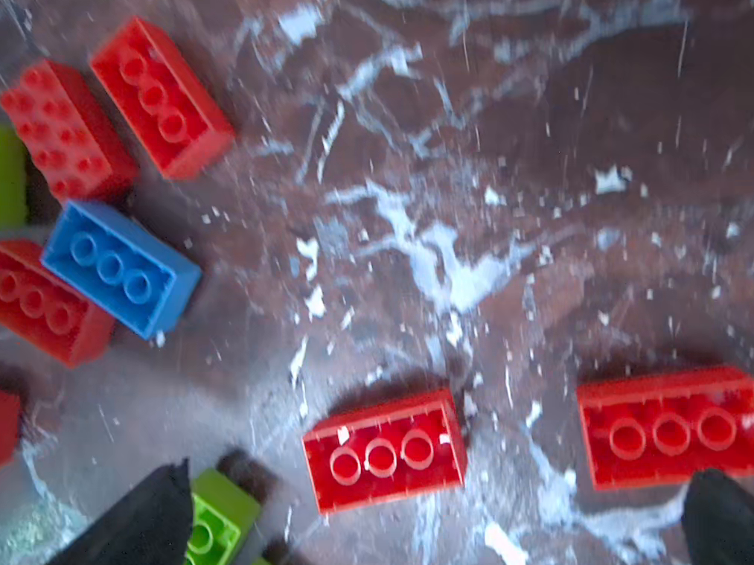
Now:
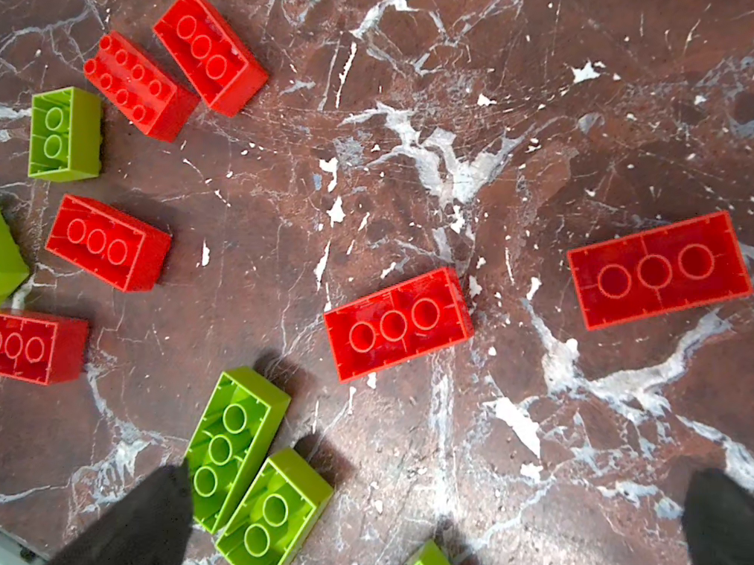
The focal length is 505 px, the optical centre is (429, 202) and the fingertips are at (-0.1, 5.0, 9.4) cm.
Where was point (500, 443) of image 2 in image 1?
out of view
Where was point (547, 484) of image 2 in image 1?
out of view
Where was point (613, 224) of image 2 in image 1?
[625, 357]
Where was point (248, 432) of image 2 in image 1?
[215, 552]
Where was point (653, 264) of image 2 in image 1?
[670, 427]
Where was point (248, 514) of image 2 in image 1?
out of view
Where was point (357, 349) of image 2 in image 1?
[339, 480]
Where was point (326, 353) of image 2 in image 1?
[302, 467]
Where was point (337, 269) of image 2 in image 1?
[315, 367]
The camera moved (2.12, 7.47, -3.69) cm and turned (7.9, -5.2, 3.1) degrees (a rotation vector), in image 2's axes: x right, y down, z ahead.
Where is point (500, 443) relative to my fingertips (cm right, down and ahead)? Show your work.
In image 1: out of view, so can't triangulate
Depth by eye ≈ 23.3 cm
Right of the camera ≈ 3.3 cm
Down from the camera ≈ 10.4 cm
From the fingertips = (right, down, depth) − fingertips = (3.3, 10.4, 23.3) − (-0.1, 5.0, 9.4) = (3.4, 5.4, 13.9) cm
Between the fingers? no
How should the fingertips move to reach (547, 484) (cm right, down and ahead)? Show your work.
In image 1: out of view, so can't triangulate
Depth by eye ≈ 22.5 cm
Right of the camera ≈ 5.3 cm
Down from the camera ≈ 11.8 cm
From the fingertips = (right, down, depth) − fingertips = (5.3, 11.8, 22.5) − (-0.1, 5.0, 9.4) = (5.4, 6.8, 13.1) cm
Between the fingers? no
